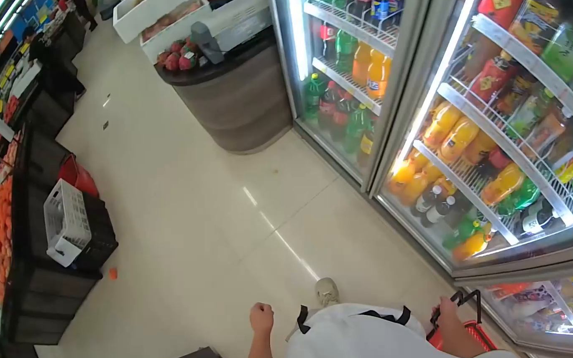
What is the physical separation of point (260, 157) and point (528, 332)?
1972mm

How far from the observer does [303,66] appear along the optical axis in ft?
4.037

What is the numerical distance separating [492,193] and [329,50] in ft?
3.227

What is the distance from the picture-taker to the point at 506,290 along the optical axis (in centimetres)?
85.0

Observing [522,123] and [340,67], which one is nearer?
[522,123]

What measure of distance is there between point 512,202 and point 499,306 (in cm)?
73.4

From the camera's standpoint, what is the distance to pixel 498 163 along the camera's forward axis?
75.6cm

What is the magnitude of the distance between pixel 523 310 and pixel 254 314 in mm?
1396

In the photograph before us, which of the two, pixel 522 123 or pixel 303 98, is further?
pixel 303 98

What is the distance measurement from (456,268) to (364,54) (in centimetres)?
113.3

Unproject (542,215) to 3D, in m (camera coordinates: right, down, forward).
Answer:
(0.949, 0.139, 0.596)

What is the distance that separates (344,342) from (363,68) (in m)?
1.001

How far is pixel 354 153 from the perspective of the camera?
135.6 centimetres

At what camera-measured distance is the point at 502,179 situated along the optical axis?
0.673 m

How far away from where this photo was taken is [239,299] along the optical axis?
1466 millimetres

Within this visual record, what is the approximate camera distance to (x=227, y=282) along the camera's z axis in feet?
4.755

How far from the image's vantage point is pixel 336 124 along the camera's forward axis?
53.50 inches

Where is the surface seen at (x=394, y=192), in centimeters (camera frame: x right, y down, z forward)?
(53.3, 6.9, 119.8)

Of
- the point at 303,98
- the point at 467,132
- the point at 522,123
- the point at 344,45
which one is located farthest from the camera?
the point at 303,98

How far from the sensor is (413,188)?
1.094 meters

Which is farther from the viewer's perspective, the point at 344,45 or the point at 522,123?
the point at 344,45

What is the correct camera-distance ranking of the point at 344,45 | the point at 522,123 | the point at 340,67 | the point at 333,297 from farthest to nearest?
1. the point at 333,297
2. the point at 340,67
3. the point at 344,45
4. the point at 522,123

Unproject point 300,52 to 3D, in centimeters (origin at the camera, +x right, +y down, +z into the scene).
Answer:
(4.4, -61.6, 114.8)
